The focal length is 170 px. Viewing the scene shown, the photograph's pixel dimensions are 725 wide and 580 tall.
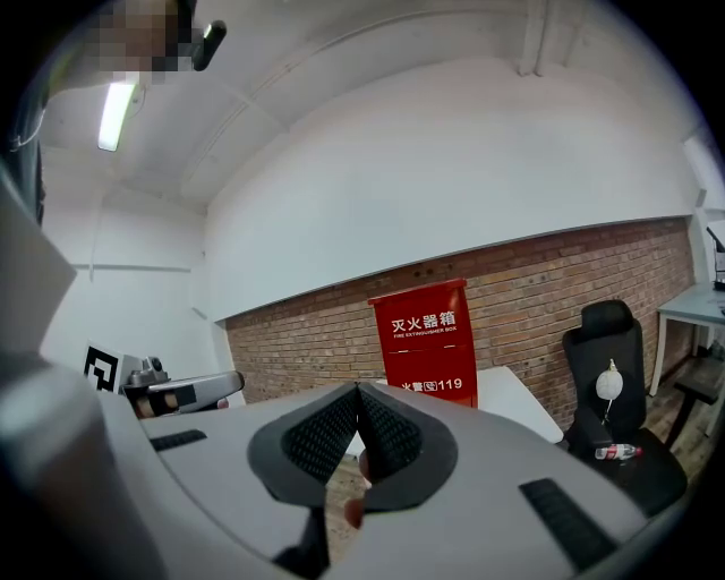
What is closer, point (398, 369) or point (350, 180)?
point (398, 369)

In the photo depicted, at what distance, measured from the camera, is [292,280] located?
1167 mm

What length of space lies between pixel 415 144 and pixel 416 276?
0.824m

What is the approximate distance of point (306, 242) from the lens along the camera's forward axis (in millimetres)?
1120

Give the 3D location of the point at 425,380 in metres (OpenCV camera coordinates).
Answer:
(0.227, 0.322, 0.558)

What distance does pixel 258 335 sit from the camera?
1525mm

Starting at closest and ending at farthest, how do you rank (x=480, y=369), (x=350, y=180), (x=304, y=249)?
(x=480, y=369)
(x=350, y=180)
(x=304, y=249)

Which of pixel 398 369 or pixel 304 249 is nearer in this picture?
pixel 398 369

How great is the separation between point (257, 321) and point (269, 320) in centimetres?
19.0

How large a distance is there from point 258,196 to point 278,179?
27.4cm

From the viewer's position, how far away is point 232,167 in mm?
1478

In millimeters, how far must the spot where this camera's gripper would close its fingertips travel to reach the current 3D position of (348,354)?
1110

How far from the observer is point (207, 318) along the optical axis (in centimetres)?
169.3

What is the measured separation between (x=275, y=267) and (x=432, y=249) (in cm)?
110.7

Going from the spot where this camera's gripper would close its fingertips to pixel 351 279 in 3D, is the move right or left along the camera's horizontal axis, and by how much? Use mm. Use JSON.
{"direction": "left", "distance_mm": 57}

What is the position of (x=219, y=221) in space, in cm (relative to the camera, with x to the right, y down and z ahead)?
(-178.5, -86.8, 167.8)

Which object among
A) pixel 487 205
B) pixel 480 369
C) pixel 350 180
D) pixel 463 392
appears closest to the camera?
pixel 463 392

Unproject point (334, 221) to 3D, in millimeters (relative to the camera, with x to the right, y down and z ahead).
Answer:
(-177, -443, 1036)

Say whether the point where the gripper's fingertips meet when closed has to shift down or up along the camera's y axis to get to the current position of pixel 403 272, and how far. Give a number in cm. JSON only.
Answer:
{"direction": "up", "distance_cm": 16.4}

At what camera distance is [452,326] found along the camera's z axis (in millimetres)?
524

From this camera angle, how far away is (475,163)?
0.711 m

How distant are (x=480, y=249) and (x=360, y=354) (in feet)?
3.204

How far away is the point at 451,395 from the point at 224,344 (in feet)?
7.953

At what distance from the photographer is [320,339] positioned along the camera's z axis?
1233mm

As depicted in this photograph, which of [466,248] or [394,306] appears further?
[466,248]

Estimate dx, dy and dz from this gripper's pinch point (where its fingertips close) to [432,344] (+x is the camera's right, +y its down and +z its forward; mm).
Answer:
(247, 133, 446)

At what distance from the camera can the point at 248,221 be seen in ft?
4.611
